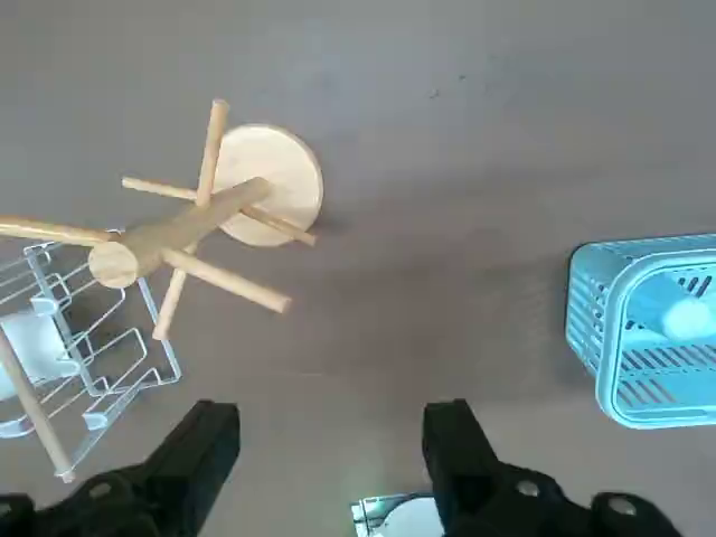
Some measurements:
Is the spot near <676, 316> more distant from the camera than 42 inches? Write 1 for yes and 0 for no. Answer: 0
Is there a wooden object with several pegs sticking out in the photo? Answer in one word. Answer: Yes
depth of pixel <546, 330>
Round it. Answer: 24 inches
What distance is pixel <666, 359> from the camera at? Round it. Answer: 22 inches
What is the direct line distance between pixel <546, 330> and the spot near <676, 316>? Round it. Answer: 6 inches
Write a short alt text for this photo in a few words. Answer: Wooden peg stand, wire rack and blue basket
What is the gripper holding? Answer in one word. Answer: Nothing
